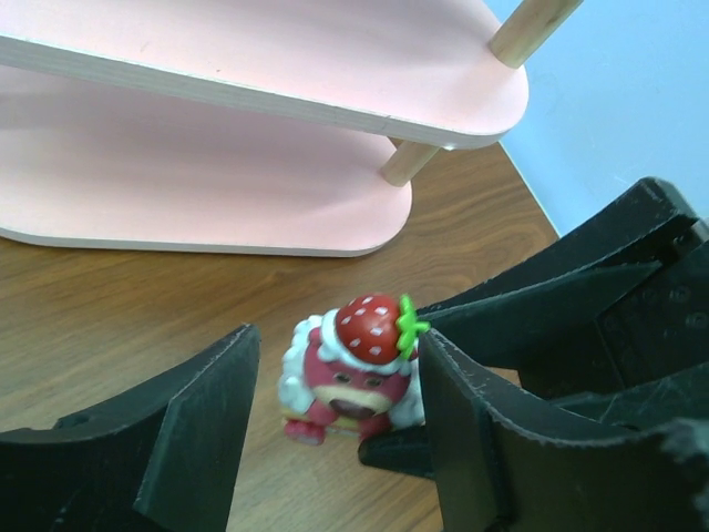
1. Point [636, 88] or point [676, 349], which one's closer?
point [676, 349]
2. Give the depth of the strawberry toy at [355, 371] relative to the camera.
12.5 centimetres
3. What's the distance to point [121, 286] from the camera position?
32.0 centimetres
